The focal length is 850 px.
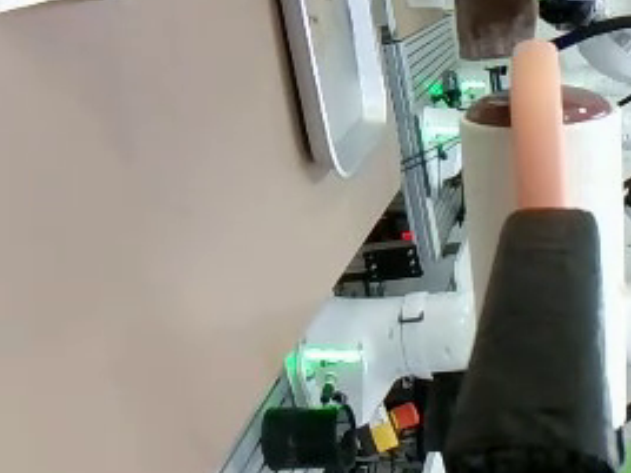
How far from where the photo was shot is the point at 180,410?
0.567 meters

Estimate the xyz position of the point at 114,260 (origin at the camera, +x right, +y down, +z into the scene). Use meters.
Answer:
(-0.122, 0.014, 0.509)

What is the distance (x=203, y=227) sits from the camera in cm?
63.3

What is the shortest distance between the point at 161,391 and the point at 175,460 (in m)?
0.048

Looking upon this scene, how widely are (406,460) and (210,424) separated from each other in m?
0.865

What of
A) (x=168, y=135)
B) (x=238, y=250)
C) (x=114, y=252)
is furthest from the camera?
(x=238, y=250)

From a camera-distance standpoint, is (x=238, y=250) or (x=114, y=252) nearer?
(x=114, y=252)

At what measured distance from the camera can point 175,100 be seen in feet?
1.970

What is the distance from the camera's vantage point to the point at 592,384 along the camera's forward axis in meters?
0.102

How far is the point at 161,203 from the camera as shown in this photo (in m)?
0.575

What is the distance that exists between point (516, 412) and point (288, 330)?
684 mm

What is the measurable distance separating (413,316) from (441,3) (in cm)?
154.4

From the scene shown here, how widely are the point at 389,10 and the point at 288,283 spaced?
4.663 ft

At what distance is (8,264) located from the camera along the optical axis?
1.359ft

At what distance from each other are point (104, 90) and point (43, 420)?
0.662 ft

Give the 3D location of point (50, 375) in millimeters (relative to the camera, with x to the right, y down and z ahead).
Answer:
(-142, 72, 437)

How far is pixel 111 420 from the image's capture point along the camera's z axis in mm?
486

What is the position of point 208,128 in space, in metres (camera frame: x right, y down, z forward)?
(-0.084, -0.082, 0.653)

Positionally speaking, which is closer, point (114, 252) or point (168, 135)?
point (114, 252)

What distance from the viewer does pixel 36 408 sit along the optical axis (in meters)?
0.422

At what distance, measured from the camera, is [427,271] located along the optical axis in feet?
7.609

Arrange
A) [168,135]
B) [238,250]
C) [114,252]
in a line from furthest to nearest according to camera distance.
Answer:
1. [238,250]
2. [168,135]
3. [114,252]
